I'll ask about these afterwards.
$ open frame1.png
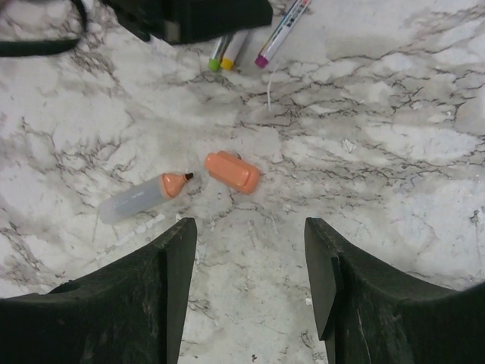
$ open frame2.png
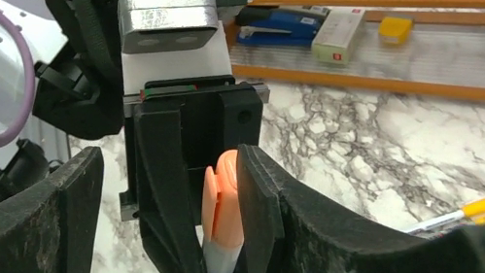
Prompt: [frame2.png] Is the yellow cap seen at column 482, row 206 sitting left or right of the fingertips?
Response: right

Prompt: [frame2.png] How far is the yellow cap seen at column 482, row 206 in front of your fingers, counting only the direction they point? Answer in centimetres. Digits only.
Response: 11.0

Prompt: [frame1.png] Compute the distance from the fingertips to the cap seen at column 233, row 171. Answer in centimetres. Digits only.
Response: 11.9

